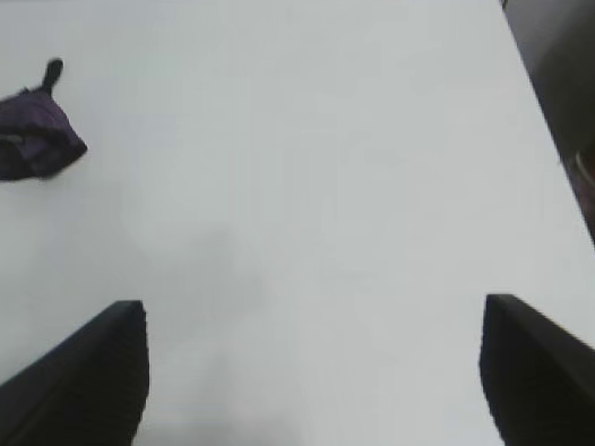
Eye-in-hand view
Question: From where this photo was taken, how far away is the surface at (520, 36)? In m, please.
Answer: 0.721 m.

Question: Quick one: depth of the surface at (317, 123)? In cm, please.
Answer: 54.9 cm.

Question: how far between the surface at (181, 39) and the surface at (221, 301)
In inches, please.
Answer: 13.4 in.

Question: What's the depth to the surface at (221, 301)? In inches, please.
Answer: 17.3 in.

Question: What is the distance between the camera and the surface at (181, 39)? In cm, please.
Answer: 64.0 cm.

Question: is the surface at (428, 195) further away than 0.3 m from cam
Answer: Yep.

